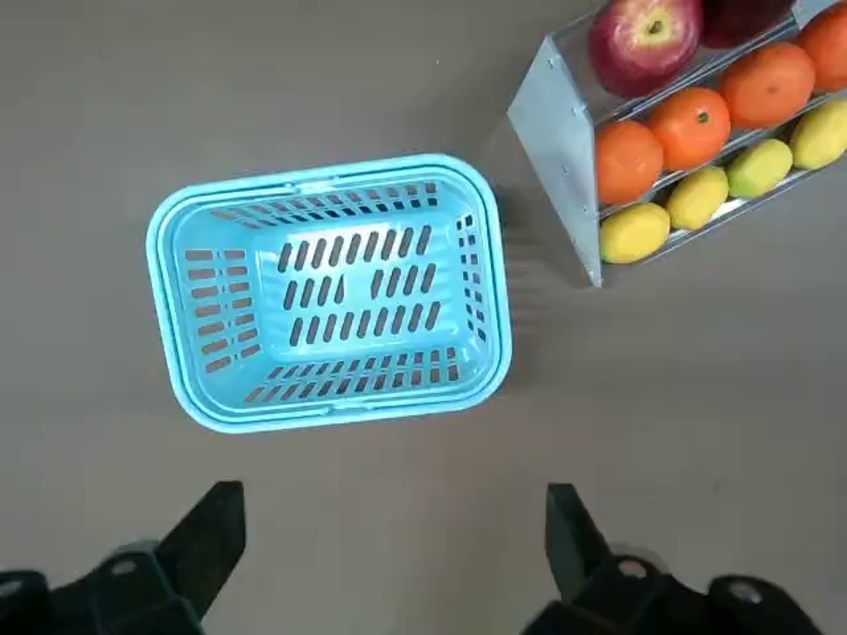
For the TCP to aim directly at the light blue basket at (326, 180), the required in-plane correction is 8.6 centimeters to the left and 14.0 centimeters up.
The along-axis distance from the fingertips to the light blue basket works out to 32.0 centimeters.
